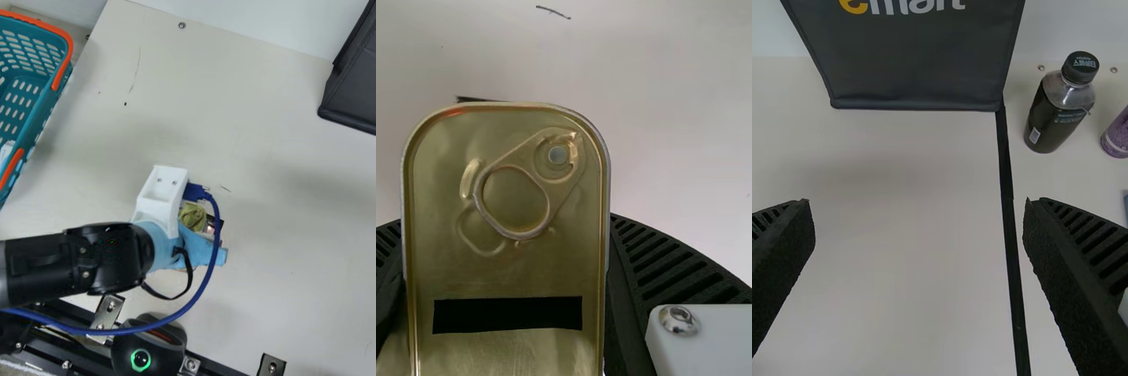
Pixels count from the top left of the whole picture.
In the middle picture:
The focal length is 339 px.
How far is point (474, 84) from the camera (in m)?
0.190
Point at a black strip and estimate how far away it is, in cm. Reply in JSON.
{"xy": [508, 315], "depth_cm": 9.3}
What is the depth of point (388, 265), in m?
0.093
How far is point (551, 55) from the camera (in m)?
0.197
